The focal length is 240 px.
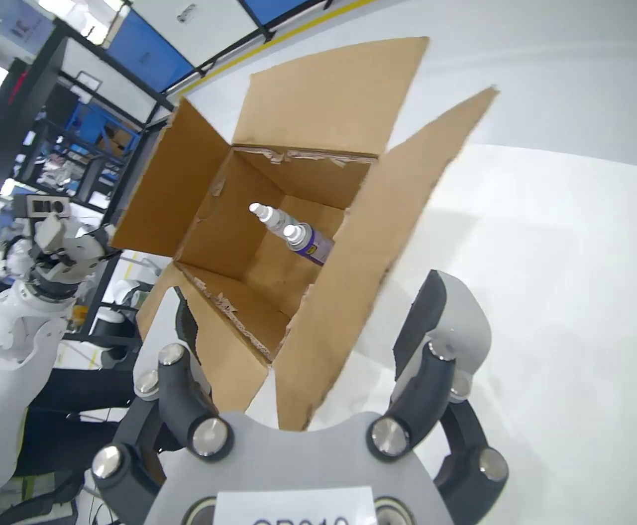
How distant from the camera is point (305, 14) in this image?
2152 millimetres

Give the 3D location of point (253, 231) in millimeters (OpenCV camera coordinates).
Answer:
(-126, -67, 509)

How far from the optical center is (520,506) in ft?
0.711

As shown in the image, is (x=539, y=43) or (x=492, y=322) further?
(x=539, y=43)

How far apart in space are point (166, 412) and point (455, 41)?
1.820 m

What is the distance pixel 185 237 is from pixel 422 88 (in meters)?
1.411

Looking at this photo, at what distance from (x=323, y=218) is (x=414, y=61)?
0.895ft

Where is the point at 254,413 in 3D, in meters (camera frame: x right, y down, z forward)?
(-0.106, 0.268, 0.435)

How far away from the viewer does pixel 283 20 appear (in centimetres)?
222.5

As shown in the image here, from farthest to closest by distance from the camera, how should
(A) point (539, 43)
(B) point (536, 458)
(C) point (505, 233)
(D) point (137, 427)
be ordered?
1. (A) point (539, 43)
2. (C) point (505, 233)
3. (B) point (536, 458)
4. (D) point (137, 427)

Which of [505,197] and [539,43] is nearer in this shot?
[505,197]

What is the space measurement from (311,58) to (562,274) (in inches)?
15.71

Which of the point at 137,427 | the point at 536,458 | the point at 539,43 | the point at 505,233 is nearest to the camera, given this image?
the point at 137,427

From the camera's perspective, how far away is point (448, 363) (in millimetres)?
71

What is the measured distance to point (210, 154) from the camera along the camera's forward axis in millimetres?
406

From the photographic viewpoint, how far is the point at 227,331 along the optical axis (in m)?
0.281

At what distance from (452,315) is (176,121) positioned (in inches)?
17.18

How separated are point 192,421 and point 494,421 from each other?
1.056 feet

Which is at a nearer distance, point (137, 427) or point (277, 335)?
point (137, 427)

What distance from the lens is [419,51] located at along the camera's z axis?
214 millimetres

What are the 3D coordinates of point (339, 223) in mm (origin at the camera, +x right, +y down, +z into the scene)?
(46, -70, 425)

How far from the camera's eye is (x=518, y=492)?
222 mm

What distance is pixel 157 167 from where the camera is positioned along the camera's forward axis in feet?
1.177
